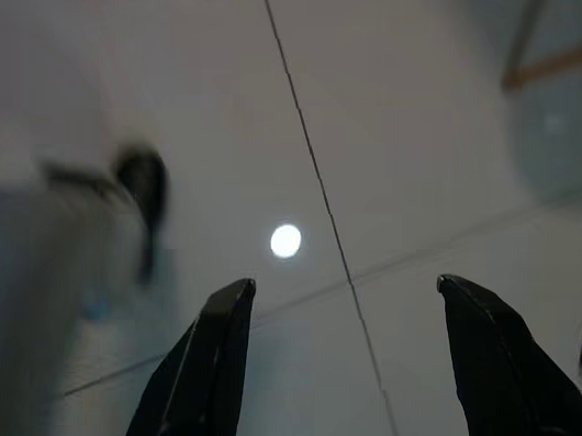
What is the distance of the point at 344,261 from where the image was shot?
74.9 centimetres

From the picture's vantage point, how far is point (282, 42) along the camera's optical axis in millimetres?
695

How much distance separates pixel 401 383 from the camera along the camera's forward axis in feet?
2.669

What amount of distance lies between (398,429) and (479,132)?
0.580 m

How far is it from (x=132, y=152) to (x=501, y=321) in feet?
2.218

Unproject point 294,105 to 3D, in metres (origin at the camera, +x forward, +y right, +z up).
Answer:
(0.694, 0.007, 0.174)

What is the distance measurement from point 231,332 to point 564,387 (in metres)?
0.059

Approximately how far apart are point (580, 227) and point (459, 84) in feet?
1.234

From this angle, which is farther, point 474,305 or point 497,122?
point 497,122

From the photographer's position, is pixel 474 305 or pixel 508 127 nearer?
pixel 474 305

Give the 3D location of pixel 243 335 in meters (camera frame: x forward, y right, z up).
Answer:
(0.099, -0.010, -0.026)

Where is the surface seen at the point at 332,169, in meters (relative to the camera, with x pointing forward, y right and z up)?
(0.720, 0.067, 0.078)

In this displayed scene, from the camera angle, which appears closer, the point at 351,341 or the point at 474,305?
the point at 474,305

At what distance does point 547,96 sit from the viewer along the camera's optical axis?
2.713 ft

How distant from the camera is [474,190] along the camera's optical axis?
2.667ft

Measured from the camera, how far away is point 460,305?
9.9 cm

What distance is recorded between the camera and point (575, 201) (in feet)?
2.780

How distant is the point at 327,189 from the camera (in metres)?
0.722

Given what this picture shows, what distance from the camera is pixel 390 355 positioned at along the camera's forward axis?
2.620ft

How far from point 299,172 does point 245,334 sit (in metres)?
0.612

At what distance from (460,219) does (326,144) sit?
0.298 metres
